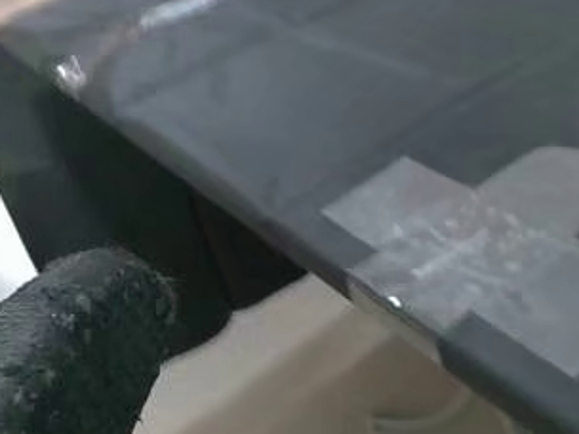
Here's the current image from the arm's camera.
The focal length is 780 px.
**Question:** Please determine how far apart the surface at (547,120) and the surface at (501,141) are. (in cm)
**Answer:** 2.7 centimeters

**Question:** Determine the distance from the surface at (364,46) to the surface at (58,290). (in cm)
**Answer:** 44.3 centimeters

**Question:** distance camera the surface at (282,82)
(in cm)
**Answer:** 49.1 centimeters

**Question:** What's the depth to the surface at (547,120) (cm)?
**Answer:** 37.8 centimeters

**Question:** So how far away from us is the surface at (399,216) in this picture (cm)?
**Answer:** 35.2 centimeters

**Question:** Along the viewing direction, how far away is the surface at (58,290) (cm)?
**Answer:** 8.4 centimeters

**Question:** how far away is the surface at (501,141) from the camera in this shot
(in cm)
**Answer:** 37.4 centimeters

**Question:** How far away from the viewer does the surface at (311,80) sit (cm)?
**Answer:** 48.3 centimeters

